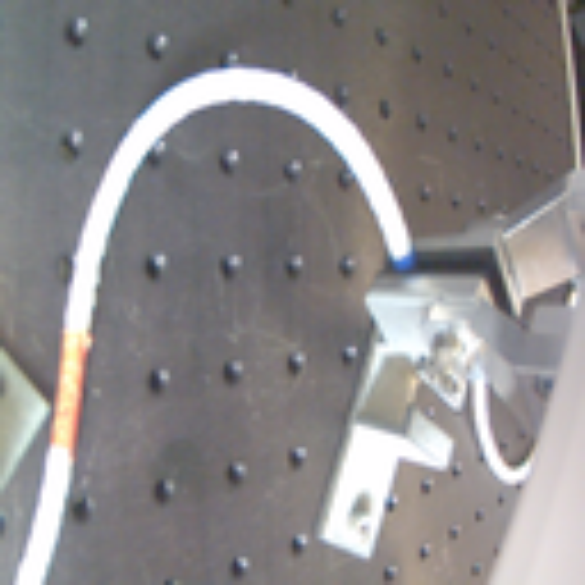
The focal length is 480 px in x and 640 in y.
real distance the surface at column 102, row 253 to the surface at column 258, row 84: 0.055 m
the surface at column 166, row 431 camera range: 0.134 m
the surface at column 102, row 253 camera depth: 0.124 m
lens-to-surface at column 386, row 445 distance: 0.174 m
